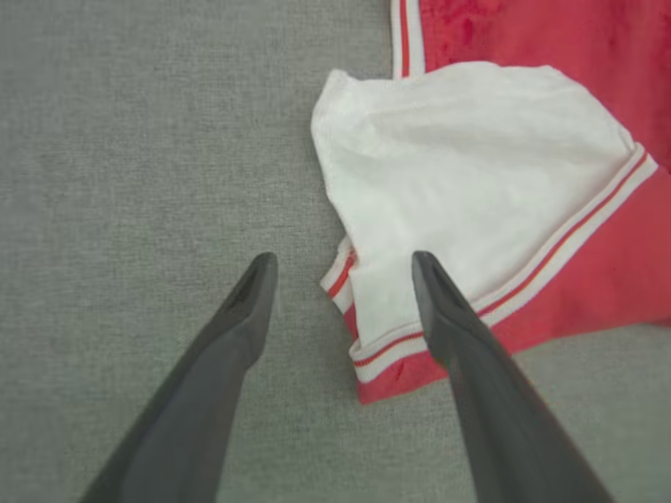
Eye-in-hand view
Tell me the distance between the camera and the spot at <444, 50>.
Answer: ~6.3 inches
How far away does the spot at <281, 288> sit from the point where this was shot?
Answer: ~5.7 inches
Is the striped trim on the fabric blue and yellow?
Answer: No, the striped trim is red and white.
Depth estimate for the spot at <594, 373>, please.
Answer: ~6.7 inches
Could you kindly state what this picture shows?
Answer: The picture shows two dark gripper fingers above a crumpled red and white cloth item resting on a grey-green surface.
What's the distance from my viewpoint to the point at <472, 181>?
Answer: ~5.9 inches
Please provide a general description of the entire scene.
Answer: A red and white piece of fabric with striped trim lies partly folded on a plain grey-green woven surface. Two dark, blurred gripper fingers extend into view from the bottom edge. More of the red material continues out of view on the right.
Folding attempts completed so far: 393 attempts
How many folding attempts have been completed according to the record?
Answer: 393 attempts
